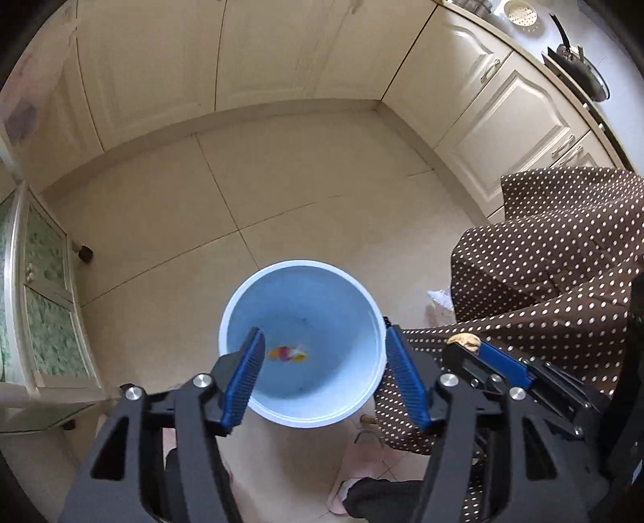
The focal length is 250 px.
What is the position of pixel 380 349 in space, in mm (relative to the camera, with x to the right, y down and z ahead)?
(85, 122, 354)

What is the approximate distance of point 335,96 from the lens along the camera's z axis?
0.932 metres

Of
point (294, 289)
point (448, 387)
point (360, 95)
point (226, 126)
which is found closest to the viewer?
point (448, 387)

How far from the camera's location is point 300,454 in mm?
462

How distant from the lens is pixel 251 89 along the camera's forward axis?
27.16 inches

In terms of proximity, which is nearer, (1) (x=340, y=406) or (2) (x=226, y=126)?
(1) (x=340, y=406)

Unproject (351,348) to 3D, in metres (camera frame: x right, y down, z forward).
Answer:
(0.051, 0.148, 0.444)

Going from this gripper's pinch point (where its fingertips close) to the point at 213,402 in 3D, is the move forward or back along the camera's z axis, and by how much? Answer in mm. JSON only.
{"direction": "back", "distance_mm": 60}

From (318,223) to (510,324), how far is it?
618 mm

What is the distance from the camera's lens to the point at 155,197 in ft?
1.970

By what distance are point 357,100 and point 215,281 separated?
106.7cm

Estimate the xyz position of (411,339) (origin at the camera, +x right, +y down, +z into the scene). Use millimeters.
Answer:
(115, 93, 305)

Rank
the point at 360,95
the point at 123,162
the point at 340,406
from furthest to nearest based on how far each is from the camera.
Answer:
1. the point at 360,95
2. the point at 123,162
3. the point at 340,406

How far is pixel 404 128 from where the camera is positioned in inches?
42.03

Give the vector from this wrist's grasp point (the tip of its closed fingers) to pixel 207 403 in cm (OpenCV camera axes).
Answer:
(-4.0, 1.1, -6.1)

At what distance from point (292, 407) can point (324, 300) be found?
204 millimetres

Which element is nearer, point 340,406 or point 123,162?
point 340,406

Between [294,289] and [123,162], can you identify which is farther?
[123,162]

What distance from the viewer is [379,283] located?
0.718 m

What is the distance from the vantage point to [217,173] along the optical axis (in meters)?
0.695

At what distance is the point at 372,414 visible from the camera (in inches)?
21.64

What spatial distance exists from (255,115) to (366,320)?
0.881 m

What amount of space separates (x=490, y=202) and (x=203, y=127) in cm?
119.9

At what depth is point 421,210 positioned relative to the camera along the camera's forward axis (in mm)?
911

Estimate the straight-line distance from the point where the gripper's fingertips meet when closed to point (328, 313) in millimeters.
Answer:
354

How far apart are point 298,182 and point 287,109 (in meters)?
0.406

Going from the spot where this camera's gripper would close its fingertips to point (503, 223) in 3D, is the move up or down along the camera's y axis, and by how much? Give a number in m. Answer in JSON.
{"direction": "up", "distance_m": 0.097}
